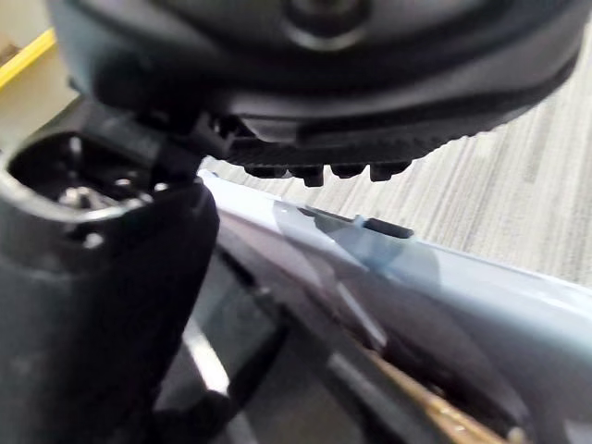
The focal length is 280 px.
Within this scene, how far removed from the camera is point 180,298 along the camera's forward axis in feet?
0.231

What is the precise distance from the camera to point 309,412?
3.44 inches

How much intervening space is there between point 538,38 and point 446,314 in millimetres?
82

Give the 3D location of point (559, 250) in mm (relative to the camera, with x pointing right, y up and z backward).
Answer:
(519, -47, -563)

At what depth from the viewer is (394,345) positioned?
0.116 m

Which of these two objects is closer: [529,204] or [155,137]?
[155,137]

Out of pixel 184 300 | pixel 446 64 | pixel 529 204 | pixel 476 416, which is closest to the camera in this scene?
pixel 446 64

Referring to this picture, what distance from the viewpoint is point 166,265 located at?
2.47 inches

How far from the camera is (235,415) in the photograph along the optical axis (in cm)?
9.1

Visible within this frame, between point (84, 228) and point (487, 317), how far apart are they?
0.371 ft

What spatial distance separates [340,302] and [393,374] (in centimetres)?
3.6

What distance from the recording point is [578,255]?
54.2 centimetres

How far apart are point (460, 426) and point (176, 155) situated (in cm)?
11.6

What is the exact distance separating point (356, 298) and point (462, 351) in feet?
0.133

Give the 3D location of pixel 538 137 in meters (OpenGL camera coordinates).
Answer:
(0.573, 0.219, -0.676)

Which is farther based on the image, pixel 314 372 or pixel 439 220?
pixel 439 220

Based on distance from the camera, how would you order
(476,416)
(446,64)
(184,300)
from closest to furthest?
(446,64) → (184,300) → (476,416)

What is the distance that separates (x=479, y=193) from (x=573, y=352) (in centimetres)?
65.7

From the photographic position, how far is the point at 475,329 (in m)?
0.095

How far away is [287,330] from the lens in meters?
0.099

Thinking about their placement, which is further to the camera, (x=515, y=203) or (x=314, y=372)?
(x=515, y=203)

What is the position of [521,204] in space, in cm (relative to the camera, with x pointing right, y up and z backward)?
(48.9, 5.0, -62.7)

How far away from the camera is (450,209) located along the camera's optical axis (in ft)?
2.082
